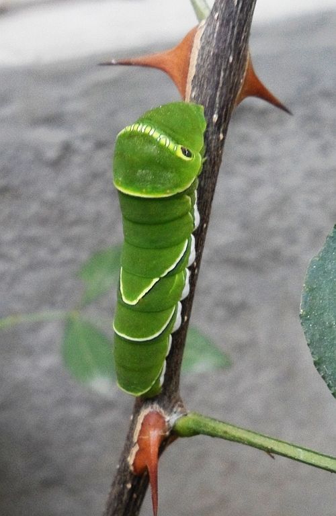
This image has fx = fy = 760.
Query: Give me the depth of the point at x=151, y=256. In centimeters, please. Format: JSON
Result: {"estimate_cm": 9.7}
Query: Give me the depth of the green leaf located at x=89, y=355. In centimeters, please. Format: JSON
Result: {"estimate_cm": 14.1}
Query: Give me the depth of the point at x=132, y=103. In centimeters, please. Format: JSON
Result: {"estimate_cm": 18.8}
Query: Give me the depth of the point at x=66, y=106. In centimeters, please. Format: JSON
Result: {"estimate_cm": 18.5}
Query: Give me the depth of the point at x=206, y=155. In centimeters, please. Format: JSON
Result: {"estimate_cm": 9.1}
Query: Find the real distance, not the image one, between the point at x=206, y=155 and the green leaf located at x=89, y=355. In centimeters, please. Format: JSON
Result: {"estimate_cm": 6.2}
